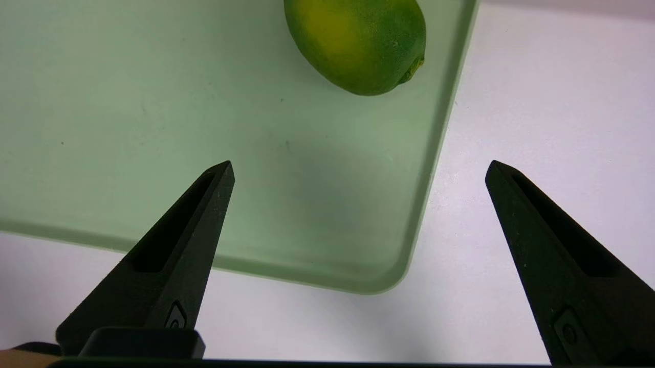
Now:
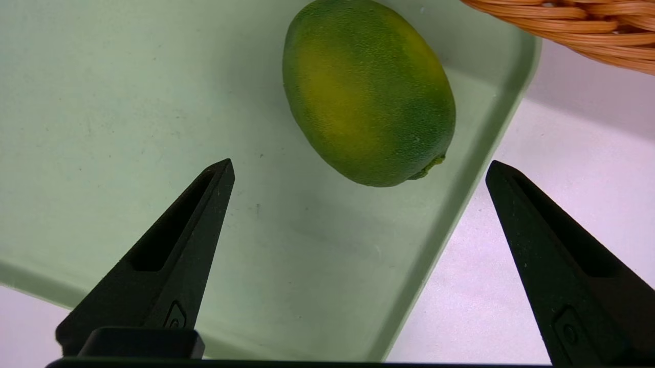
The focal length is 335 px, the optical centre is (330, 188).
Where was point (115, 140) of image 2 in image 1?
[165, 112]
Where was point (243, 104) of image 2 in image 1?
[259, 60]
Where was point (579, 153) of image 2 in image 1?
[543, 42]
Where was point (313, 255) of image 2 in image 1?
[338, 174]
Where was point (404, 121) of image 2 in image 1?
[383, 30]
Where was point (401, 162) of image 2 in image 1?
[388, 65]
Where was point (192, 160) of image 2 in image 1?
[228, 115]
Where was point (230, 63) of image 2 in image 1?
[242, 28]
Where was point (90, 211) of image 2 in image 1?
[157, 175]
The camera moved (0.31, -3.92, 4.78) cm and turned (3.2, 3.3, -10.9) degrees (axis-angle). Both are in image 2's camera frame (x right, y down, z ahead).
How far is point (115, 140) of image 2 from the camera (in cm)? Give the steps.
Same point in image 1: (165, 112)
Lens distortion: small
With the camera's turn undone = (165, 112) rotated by (-3.2, -3.3, 10.9) degrees = (159, 97)
Shift in x = 159 − 115 = 44 px
Pixels from centre = 159 − 330 = -171 px
Depth = (focal length × move right − pixels from centre × move ahead) / shift = (335 × 0.31 − (-171) × 4.78) / 44 = (103.85 − (-817.38)) / 44 = 921.23 / 44 = 20.9 cm
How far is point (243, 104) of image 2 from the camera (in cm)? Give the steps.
Same point in image 1: (259, 60)
Lens distortion: small
With the camera's turn undone = (259, 60) rotated by (-3.2, -3.3, 10.9) degrees = (264, 67)
Shift in y = 67 − 104 = -37 px
Pixels from centre = 67 − 188 = -121 px
Depth = (focal length × move down − pixels from centre × move ahead) / shift = (335 × (-3.92) − (-121) × 4.78) / (-37) = (-1313.2 − (-578.38)) / (-37) = -734.82 / (-37) = 19.9 cm
